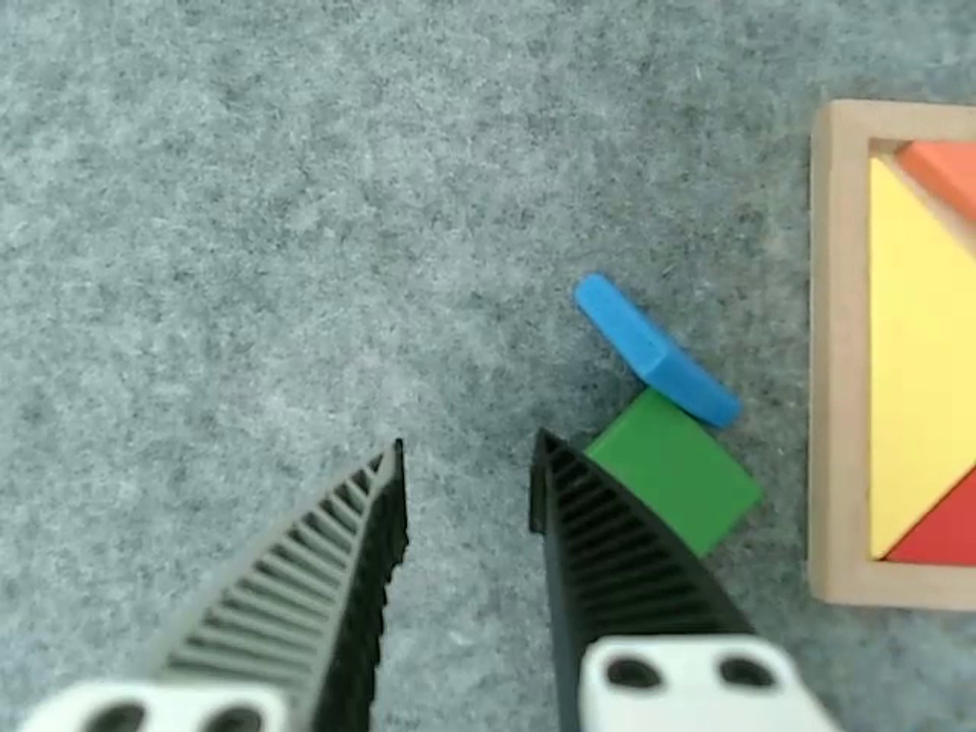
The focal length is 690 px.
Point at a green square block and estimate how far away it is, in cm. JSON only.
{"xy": [656, 449], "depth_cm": 15.7}
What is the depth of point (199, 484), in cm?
16.5
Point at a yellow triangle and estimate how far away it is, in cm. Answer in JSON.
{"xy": [923, 273], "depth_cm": 16.5}
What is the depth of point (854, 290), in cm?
16.4
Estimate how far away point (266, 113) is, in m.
0.175
